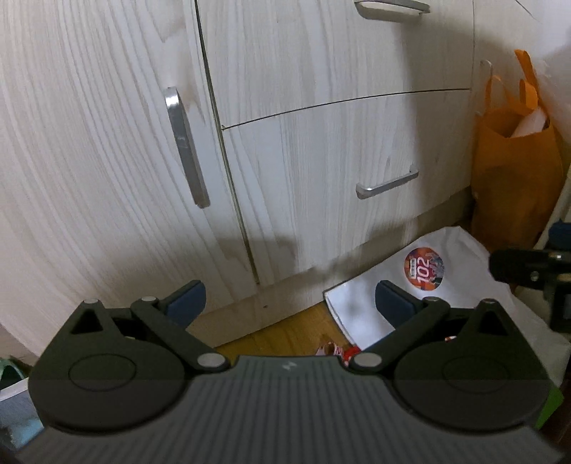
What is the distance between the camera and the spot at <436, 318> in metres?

0.081

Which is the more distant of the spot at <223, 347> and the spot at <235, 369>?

spot at <223, 347>

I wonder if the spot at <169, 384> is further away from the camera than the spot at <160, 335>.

No.

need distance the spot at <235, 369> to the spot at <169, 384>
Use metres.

0.017

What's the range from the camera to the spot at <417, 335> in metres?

0.073

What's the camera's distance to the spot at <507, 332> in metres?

0.063

